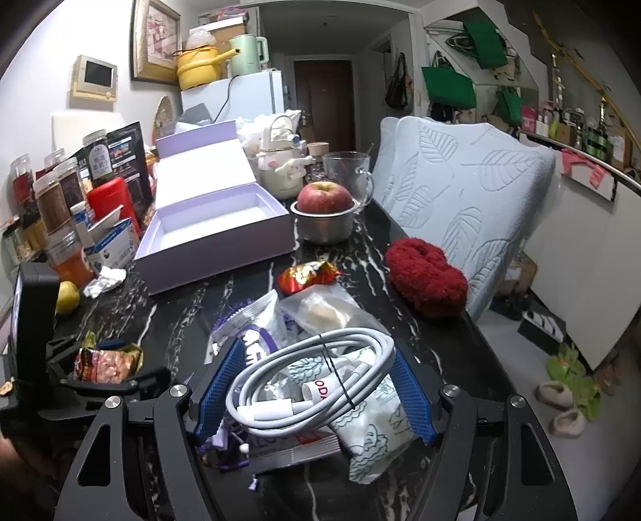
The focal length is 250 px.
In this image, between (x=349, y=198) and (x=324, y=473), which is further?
(x=349, y=198)

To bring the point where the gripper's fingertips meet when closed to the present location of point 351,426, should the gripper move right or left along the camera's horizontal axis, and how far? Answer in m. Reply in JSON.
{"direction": "right", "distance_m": 0.020}

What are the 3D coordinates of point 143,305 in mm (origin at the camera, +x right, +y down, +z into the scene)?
(-227, 42, 267)

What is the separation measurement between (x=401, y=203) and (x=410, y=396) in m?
0.535

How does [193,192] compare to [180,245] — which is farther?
[193,192]

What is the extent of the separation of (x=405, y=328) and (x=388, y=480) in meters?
0.142

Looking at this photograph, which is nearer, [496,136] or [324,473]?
[324,473]

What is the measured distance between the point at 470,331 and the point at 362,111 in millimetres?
3867

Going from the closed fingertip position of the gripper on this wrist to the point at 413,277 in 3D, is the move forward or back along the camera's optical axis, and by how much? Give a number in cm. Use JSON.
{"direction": "forward", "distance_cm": 9.2}

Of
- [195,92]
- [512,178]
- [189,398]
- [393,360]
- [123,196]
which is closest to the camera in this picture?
[189,398]

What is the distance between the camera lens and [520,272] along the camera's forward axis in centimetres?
109.0

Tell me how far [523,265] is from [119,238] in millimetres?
1733

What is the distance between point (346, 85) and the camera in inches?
117.86

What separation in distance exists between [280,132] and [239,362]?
496 millimetres

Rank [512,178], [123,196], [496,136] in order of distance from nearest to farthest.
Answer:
[512,178]
[496,136]
[123,196]

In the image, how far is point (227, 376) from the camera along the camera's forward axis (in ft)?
0.298

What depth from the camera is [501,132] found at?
31.3 cm

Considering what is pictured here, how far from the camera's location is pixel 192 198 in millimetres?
437

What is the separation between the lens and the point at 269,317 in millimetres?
172

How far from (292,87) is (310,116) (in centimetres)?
56.4

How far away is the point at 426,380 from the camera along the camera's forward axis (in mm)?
78

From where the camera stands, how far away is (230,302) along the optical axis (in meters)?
0.268

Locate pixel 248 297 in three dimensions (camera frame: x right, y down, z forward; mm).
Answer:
(-75, 27, 273)

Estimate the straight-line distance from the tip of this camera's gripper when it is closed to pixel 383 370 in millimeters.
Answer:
48

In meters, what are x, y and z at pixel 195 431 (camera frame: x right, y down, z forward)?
(-0.038, 0.050, 0.059)

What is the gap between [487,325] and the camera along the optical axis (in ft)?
3.521

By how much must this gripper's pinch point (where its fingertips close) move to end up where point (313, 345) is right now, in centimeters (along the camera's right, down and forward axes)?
(-0.2, -0.2, -1.4)
